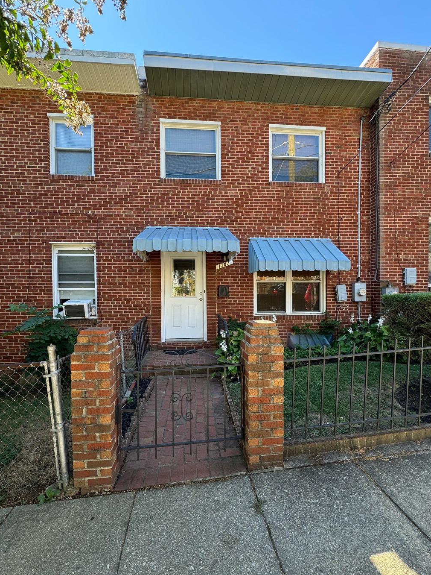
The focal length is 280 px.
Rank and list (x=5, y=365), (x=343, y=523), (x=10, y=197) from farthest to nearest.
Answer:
(x=10, y=197) → (x=5, y=365) → (x=343, y=523)

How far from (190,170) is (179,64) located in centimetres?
200

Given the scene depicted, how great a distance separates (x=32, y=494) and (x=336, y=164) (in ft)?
26.8

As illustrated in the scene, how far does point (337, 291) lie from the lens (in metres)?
6.95

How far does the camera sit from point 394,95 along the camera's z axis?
22.2 feet

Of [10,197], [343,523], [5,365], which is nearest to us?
[343,523]

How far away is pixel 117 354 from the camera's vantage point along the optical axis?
103 inches

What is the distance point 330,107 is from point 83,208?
20.8ft

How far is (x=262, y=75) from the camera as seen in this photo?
6.22 metres

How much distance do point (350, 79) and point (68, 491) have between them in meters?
8.71

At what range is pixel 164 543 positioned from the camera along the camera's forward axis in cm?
182

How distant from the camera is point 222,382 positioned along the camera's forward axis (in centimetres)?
469

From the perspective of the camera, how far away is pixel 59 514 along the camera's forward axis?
2.08m

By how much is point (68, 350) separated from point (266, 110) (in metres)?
6.91

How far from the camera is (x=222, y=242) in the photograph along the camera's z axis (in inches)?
219

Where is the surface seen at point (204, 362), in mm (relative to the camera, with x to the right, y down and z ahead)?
(-215, 1444, 5275)

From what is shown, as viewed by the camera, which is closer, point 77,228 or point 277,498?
point 277,498

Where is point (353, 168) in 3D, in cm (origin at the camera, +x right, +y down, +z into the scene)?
(343, -294, 714)

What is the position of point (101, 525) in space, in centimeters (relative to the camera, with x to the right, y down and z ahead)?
(-85, 177, 197)

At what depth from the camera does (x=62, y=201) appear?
6.20 meters

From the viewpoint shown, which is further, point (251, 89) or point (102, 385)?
point (251, 89)

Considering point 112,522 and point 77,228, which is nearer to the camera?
point 112,522

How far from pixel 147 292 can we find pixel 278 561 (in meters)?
5.36
